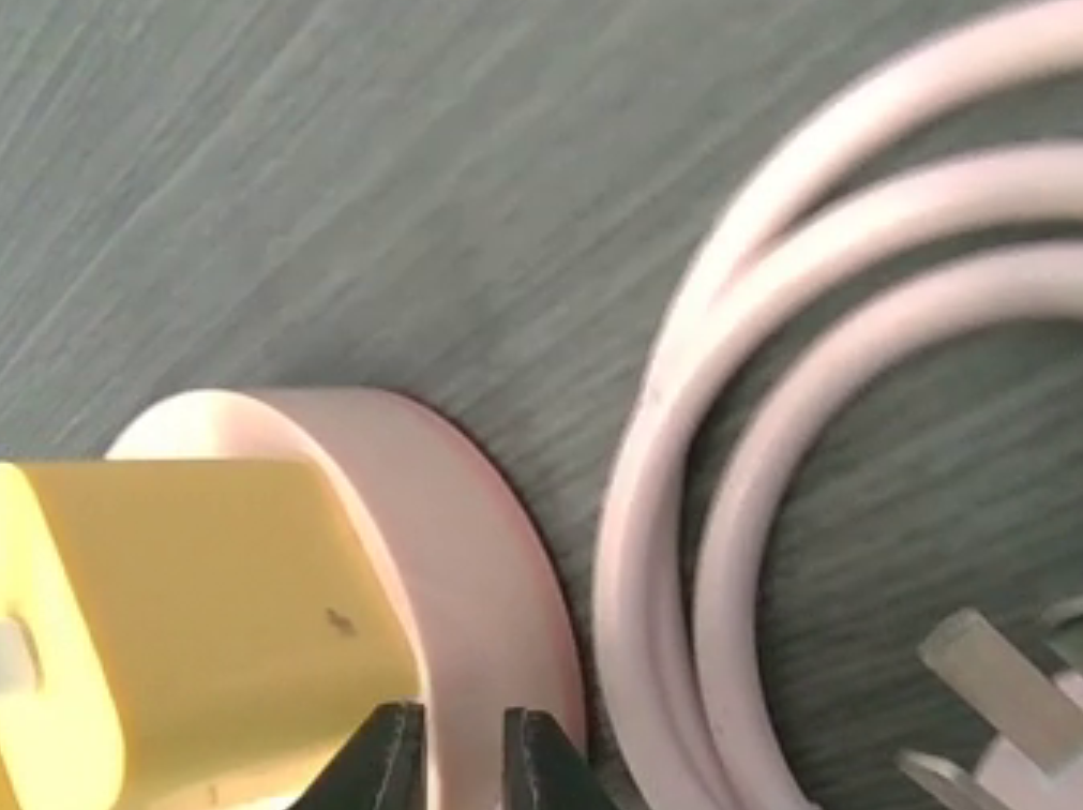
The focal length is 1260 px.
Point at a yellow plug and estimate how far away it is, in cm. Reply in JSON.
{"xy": [200, 605], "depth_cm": 14.1}
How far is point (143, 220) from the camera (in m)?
0.245
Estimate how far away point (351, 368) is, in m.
0.204
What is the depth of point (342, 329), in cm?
20.5
